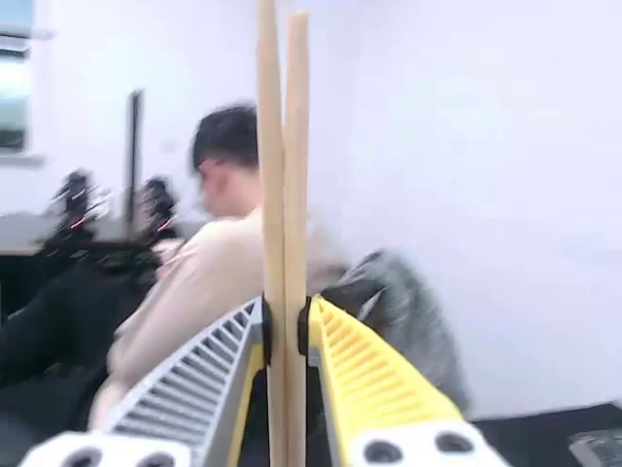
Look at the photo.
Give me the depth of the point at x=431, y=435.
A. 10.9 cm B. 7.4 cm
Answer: B. 7.4 cm
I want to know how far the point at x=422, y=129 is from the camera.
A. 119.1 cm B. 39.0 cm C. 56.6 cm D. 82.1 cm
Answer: A. 119.1 cm
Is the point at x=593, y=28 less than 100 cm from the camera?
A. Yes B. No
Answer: A. Yes
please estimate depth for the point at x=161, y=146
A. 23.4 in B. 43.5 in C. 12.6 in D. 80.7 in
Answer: D. 80.7 in
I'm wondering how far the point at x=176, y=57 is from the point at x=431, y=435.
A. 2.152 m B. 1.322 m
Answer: A. 2.152 m
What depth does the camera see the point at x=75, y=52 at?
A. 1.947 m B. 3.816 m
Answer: A. 1.947 m
